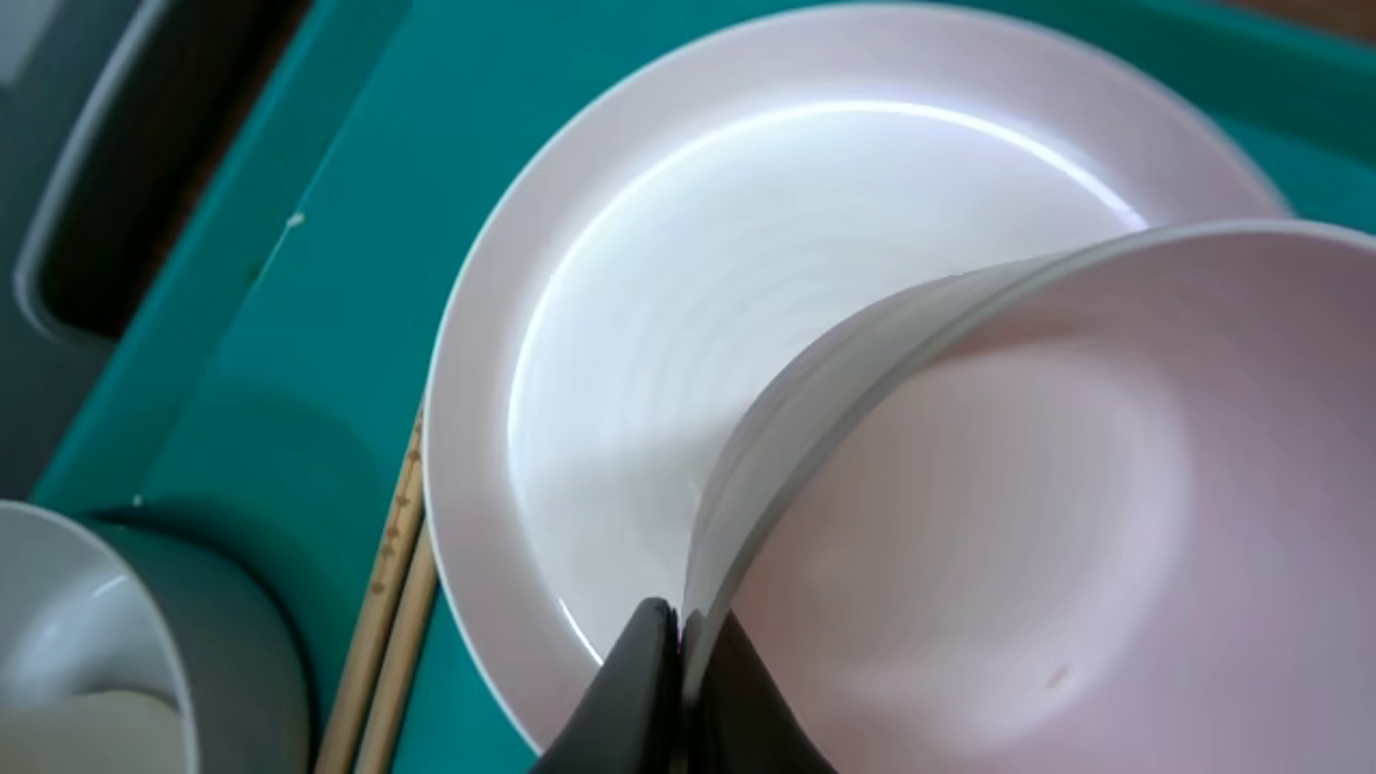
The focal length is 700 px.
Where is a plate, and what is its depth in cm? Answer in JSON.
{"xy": [856, 151], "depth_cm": 16.7}
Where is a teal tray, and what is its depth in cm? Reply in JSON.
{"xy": [241, 428], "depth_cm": 19.5}
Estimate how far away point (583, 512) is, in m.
0.165
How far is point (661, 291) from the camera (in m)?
0.172
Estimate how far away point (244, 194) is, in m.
0.198
